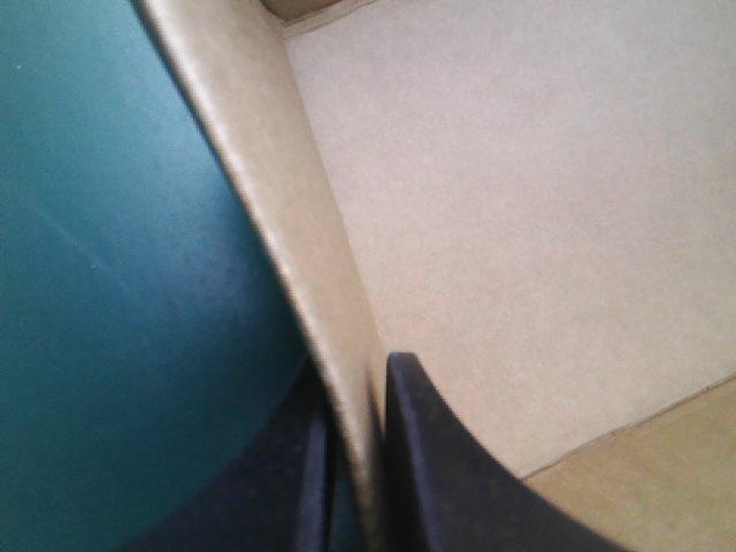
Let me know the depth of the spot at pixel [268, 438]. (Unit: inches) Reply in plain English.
About 3.3 inches from the camera.

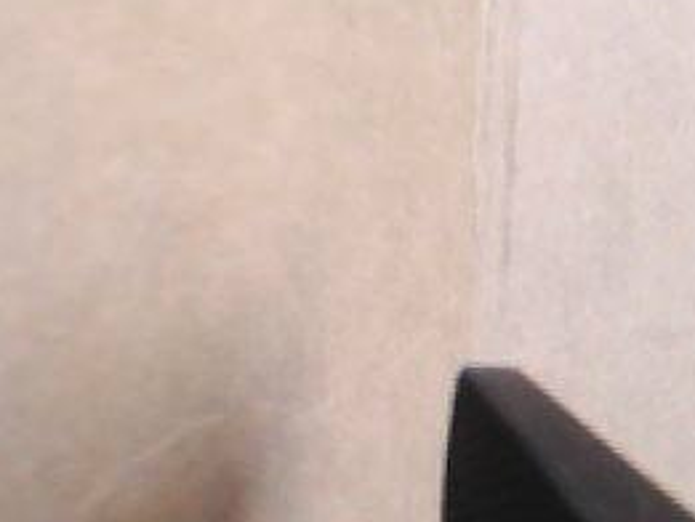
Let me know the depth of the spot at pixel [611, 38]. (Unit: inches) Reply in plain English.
About 7.7 inches from the camera.

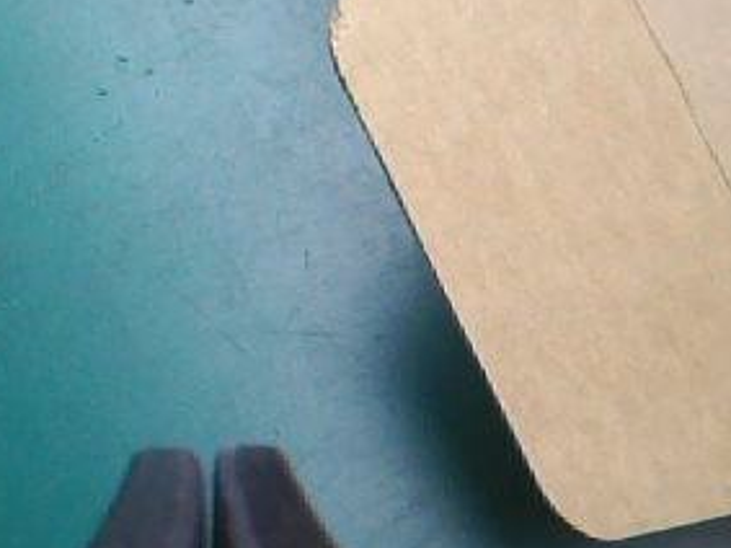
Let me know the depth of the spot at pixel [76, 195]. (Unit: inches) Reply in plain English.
About 15.3 inches from the camera.

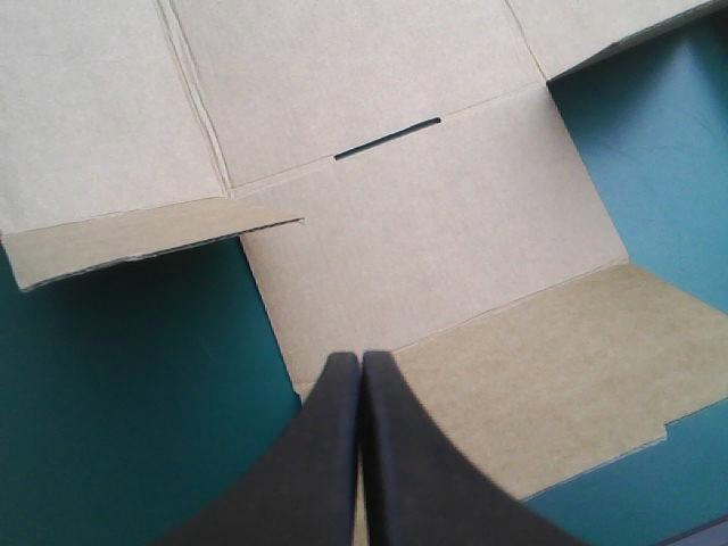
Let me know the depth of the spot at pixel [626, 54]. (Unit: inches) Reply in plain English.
About 12.0 inches from the camera.

